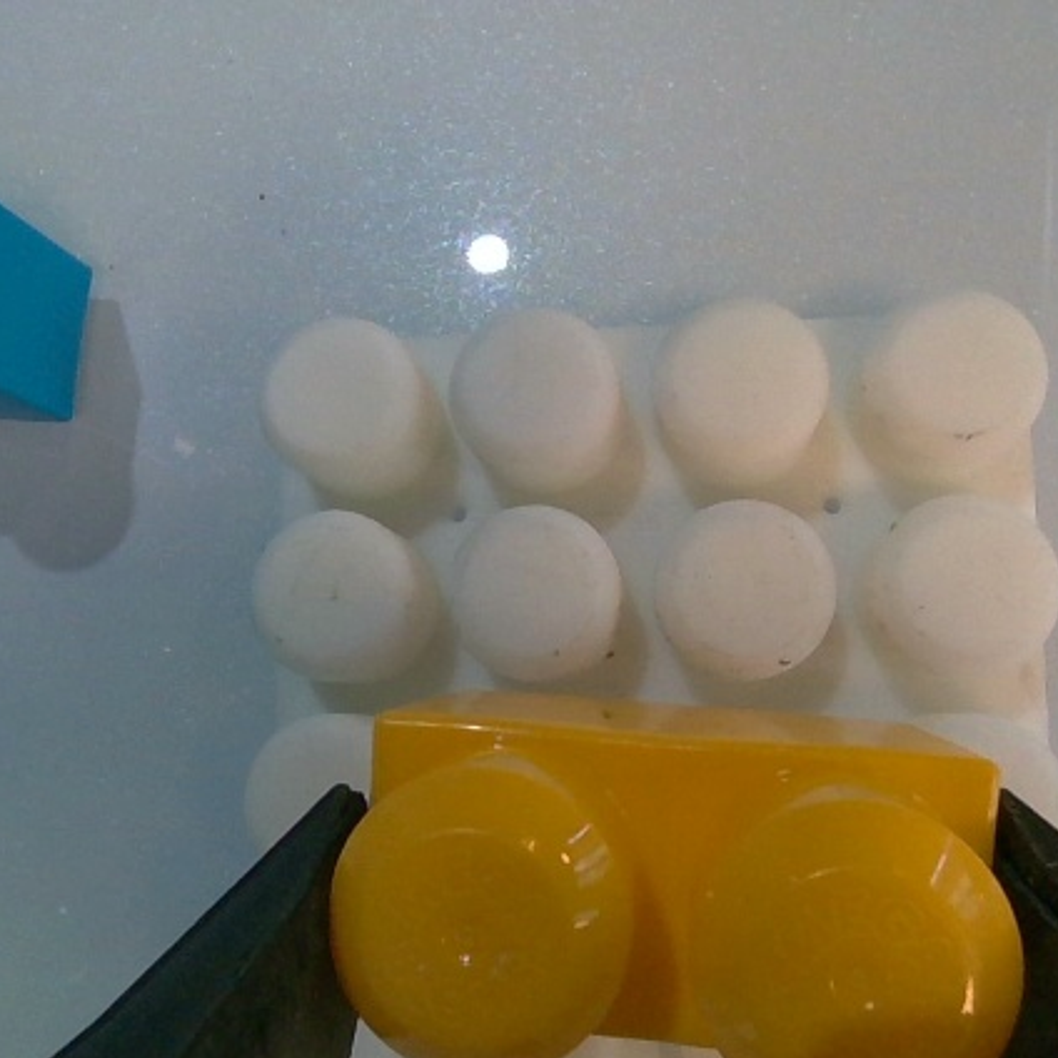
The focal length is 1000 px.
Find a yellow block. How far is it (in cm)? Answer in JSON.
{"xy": [764, 887], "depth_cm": 8.0}
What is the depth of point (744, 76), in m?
0.186
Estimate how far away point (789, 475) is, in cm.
15.7
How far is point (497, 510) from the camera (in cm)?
17.0
